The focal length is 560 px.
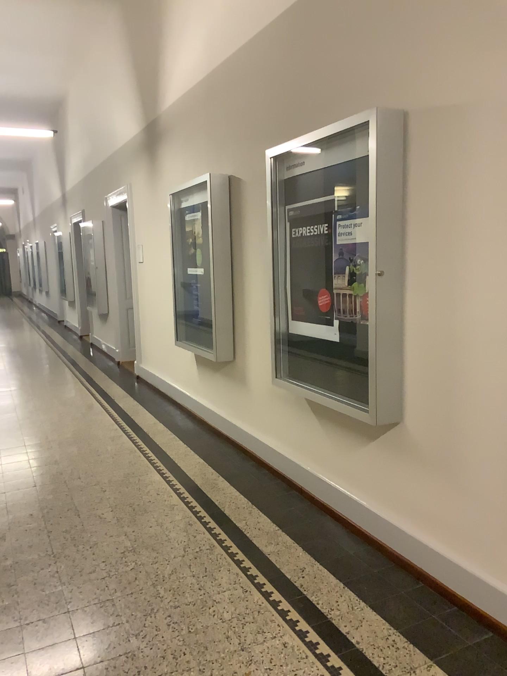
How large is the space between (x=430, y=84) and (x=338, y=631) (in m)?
2.33

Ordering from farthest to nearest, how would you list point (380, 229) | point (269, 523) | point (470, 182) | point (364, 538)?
point (269, 523) > point (364, 538) > point (380, 229) > point (470, 182)

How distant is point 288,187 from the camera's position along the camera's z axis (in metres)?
3.43

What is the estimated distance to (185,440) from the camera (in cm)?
490

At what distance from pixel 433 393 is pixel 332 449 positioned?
0.96 meters

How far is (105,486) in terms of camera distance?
153 inches

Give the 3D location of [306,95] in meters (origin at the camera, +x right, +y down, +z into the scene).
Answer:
(0.32, -1.38, 3.29)

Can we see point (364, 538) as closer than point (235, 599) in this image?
No

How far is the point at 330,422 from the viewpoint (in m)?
3.38

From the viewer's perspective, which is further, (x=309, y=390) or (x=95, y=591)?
(x=309, y=390)

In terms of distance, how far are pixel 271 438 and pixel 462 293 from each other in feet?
6.74

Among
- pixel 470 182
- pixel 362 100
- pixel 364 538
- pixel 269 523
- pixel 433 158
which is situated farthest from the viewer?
pixel 269 523

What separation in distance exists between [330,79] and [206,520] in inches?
103

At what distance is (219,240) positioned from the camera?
4543 millimetres

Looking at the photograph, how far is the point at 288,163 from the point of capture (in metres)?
3.38

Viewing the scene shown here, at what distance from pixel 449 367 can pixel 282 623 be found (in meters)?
1.31

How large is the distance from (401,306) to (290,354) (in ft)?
3.53

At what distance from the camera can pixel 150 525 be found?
10.8 feet

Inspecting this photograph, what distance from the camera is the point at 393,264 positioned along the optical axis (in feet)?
8.66

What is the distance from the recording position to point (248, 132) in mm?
4035

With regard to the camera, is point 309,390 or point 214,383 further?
point 214,383

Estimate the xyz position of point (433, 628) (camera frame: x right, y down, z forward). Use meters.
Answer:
(0.75, 1.23, 2.32)

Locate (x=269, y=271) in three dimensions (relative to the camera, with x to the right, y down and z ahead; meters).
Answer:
(0.11, -0.38, 3.68)
